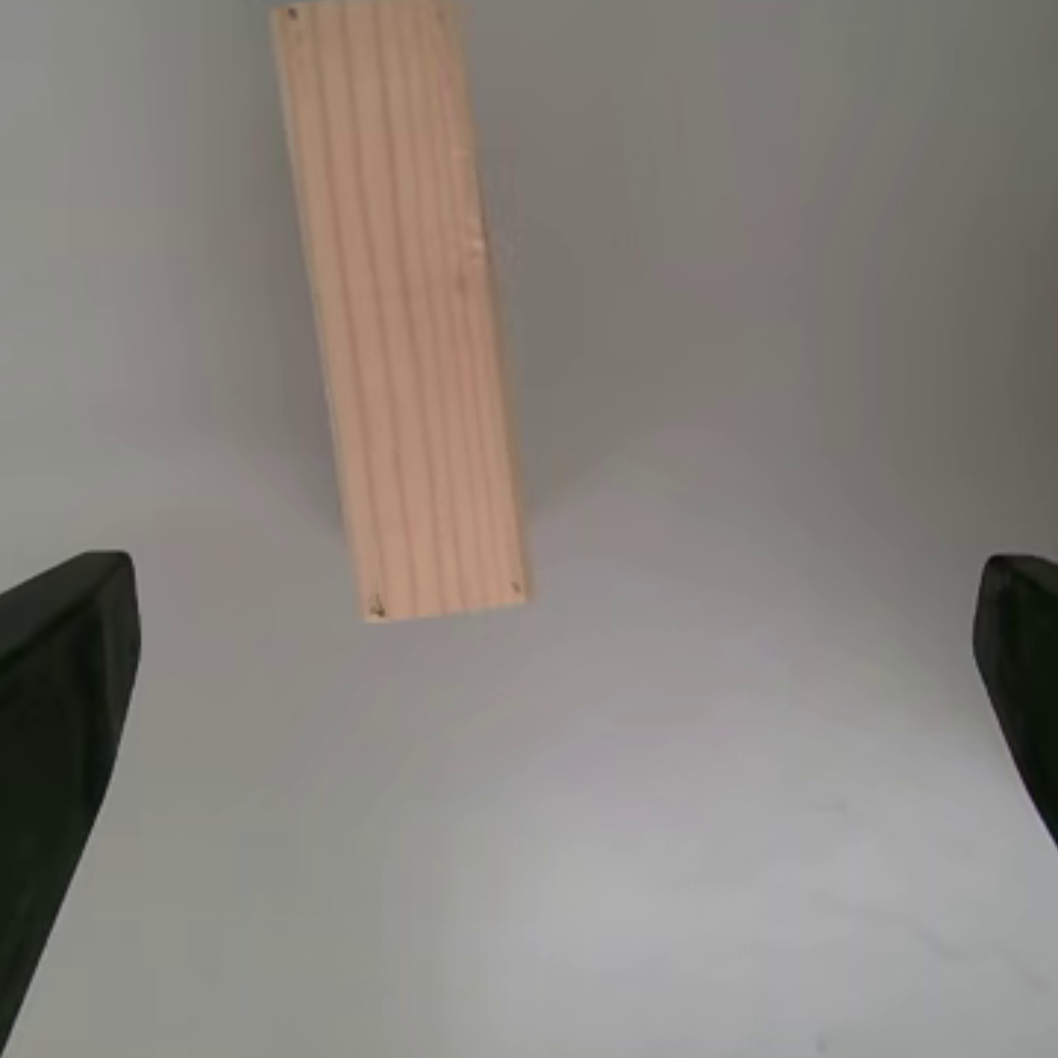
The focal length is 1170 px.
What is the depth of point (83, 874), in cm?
29.5
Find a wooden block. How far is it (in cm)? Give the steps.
Location: (374, 80)
Endpoints: (320, 316), (491, 291)
Apparent span = √((491 - 320)² + (316 - 291)²) = 173 px
Real span ≈ 3.3 cm
Depth = focal length · real span / apparent span = 1170 · 3.3 / 173 = 22.3 cm
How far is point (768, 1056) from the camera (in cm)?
30.1
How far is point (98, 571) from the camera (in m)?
0.10
